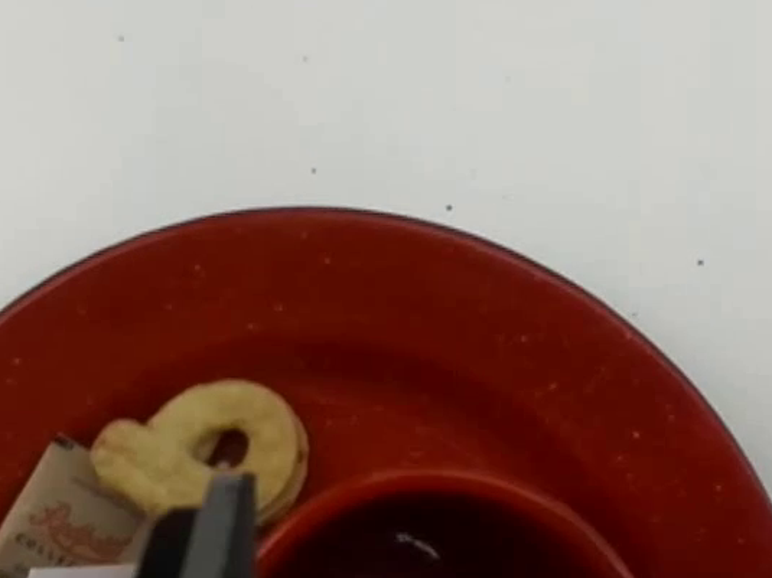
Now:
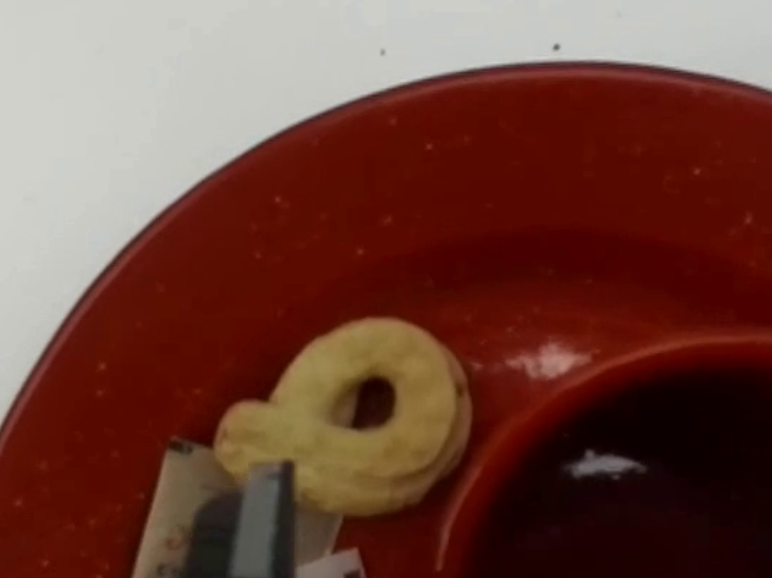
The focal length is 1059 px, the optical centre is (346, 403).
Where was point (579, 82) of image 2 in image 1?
[453, 248]
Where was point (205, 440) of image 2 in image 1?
[85, 442]
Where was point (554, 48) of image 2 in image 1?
[447, 208]
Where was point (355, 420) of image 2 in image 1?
[211, 458]
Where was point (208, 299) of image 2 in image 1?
[119, 330]
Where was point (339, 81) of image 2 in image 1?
[273, 185]
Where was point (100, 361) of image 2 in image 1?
[15, 355]
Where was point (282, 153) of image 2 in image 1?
[210, 233]
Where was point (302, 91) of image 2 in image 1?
[241, 183]
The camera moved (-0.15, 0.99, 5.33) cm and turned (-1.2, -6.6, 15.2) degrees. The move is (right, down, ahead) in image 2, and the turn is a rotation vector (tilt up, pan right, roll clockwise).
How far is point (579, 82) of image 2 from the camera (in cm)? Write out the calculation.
Same point in image 1: (453, 248)
Lens distortion: small
With the camera's turn undone = (453, 248) rotated by (1.2, 6.6, -15.2) degrees = (529, 183)
Shift in y = 183 - 82 = 101 px
Pixels from centre = 183 - 403 = -220 px
Depth = (focal length * move down - pixels from centre * move ahead) / shift = (1059 * 0.99 - (-220) * 5.33) / 101 = (1048.41 - (-1172.6)) / 101 = 2221.01 / 101 = 22.0 cm
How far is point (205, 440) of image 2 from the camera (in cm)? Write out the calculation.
Same point in image 1: (85, 442)
Lens distortion: small
With the camera's turn undone = (85, 442) rotated by (1.2, 6.6, -15.2) degrees = (226, 469)
Shift in y = 469 - 440 = 29 px
Pixels from centre = 469 - 403 = 66 px
Depth = (focal length * move down - pixels from centre * move ahead) / shift = (1059 * 0.99 - 66 * 5.33) / 29 = (1048.41 - 351.78) / 29 = 696.63 / 29 = 24.0 cm
